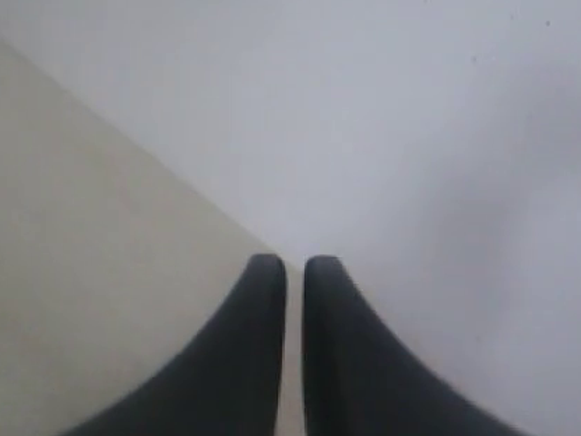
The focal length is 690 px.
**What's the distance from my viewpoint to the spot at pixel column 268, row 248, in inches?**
Approx. 27.9in.

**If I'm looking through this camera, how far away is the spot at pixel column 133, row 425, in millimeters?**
Approx. 66mm.

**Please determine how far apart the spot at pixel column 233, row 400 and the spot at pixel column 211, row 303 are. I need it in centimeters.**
Approx. 52.5cm.

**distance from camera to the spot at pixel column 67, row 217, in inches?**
Approx. 21.7in.

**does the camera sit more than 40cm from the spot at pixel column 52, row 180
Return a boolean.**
True

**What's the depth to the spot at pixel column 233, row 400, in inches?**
Approx. 2.8in.

